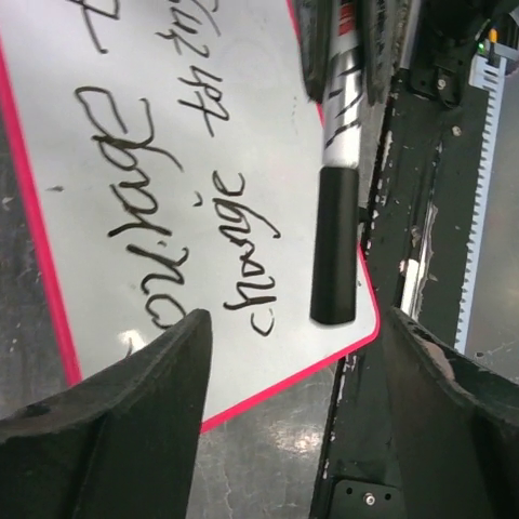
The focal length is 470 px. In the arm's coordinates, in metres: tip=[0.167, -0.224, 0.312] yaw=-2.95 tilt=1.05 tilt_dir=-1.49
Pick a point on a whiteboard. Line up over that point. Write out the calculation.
Whiteboard: at (161, 119)
Going straight down, the gripper lands at: (295, 319)
Error right in the picture ≈ -0.059 m
Error up in the picture ≈ 0.130 m
Picture right, in the arm's axes = (cos(yaw), sin(yaw)) = (cos(-2.95), sin(-2.95)) = (-0.982, -0.190)
Picture up, in the arm's axes = (-sin(yaw), cos(yaw)) = (0.190, -0.982)
Move = error right × picture right + error up × picture up = -0.059 × (-0.982, -0.190) + 0.130 × (0.190, -0.982) = (0.083, -0.116) m
Goal = tip + move = (0.167, -0.224) + (0.083, -0.116) = (0.250, -0.340) m
Distance to move = √(0.083² + (-0.116)²) = 0.143 m
Lined up to begin with (within 0.02 m)? 0.143 ≥ 0.02, so no
